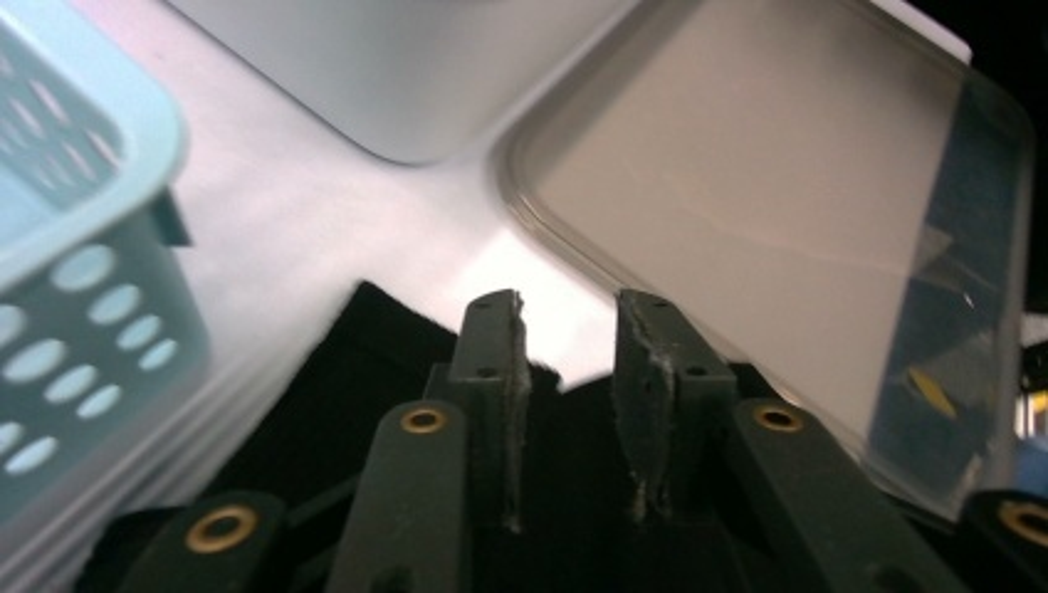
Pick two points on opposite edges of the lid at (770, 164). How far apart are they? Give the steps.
Real span ≈ 23.6 cm
Edge pixels: (603, 44), (1018, 343)
Span in pixels = sqrt((1018 - 603)^2 + (343 - 44)^2) = 511 px
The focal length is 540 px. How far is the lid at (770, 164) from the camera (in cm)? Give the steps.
Depth = focal length * real span / span in pixels = 540 * 23.6 / 511 = 24.9 cm
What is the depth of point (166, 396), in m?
0.14
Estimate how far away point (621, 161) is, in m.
0.23
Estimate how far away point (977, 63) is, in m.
0.36
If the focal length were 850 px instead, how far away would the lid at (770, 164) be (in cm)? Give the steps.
Depth = focal length * real span / span in pixels = 850 * 23.6 / 511 = 39.3 cm
